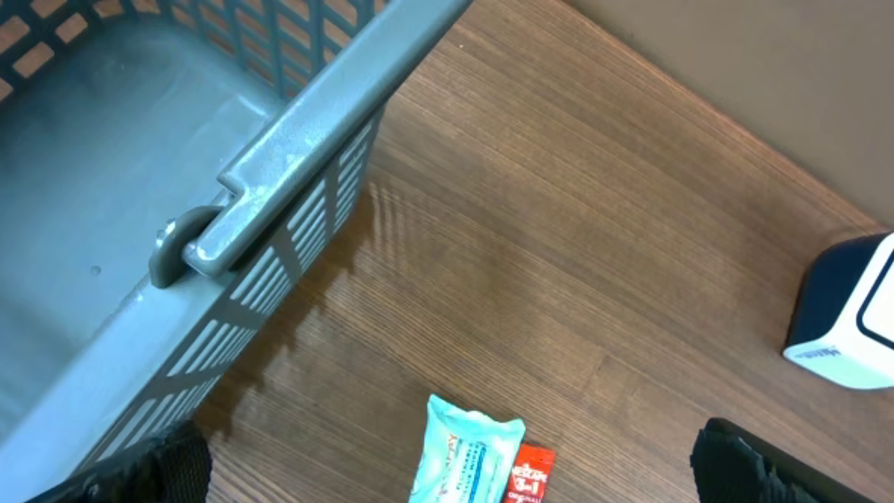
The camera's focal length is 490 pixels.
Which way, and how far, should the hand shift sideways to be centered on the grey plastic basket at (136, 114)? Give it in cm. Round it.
left 24 cm
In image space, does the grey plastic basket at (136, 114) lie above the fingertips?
yes
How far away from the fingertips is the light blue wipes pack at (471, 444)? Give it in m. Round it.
roughly 0.29 m
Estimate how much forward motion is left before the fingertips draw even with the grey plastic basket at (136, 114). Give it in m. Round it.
roughly 0.31 m
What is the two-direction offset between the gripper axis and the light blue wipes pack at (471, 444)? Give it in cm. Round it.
right 1 cm and down 21 cm
